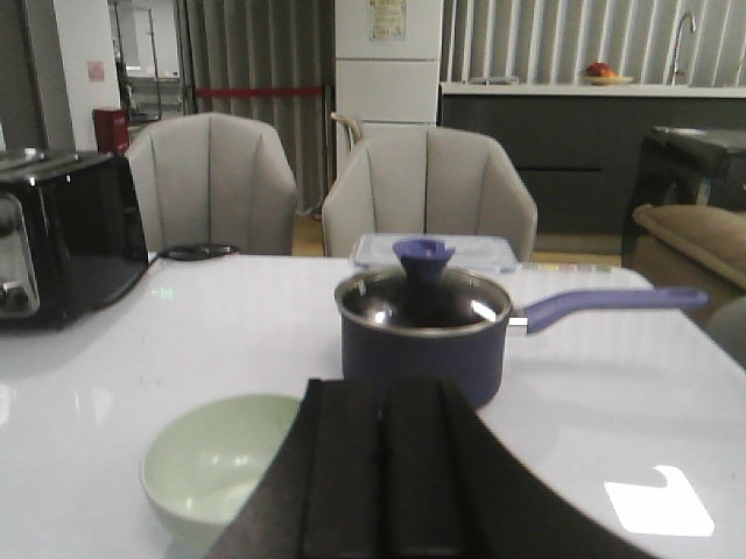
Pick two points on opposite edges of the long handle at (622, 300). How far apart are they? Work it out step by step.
Physical span ≈ 16.2 cm
Opposite edges: (524, 316), (697, 288)
Span in the image = sqrt((697 - 524)^2 + (316 - 288)^2) = 175 px
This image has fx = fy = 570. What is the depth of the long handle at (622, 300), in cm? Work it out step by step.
Depth = focal length * physical span / span in the image = 570 * 16.2 / 175 = 52.8 cm
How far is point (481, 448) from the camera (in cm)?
8.8
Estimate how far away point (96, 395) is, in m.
0.559
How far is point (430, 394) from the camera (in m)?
0.107
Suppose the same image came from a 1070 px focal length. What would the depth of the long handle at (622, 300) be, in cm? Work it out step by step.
Depth = focal length * physical span / span in the image = 1070 * 16.2 / 175 = 99.1 cm
